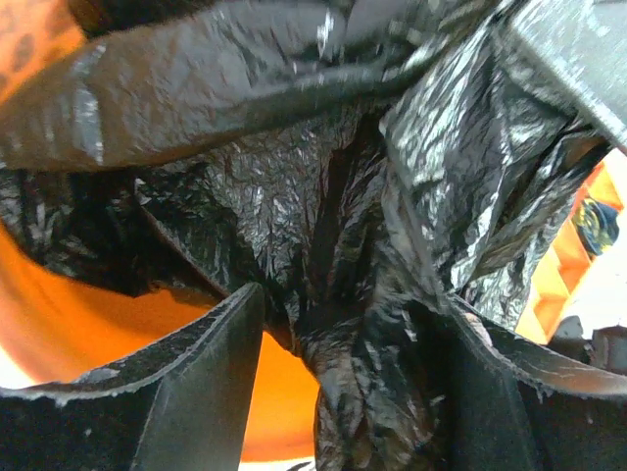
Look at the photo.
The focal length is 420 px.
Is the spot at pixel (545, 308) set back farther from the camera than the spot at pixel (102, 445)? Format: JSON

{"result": true}

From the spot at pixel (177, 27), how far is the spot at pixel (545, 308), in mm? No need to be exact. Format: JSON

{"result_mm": 602}

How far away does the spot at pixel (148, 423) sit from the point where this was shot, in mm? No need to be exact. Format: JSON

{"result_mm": 64}

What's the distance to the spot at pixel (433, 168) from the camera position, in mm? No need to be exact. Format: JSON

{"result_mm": 119}

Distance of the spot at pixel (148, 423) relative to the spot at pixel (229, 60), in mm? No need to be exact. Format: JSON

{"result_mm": 99}

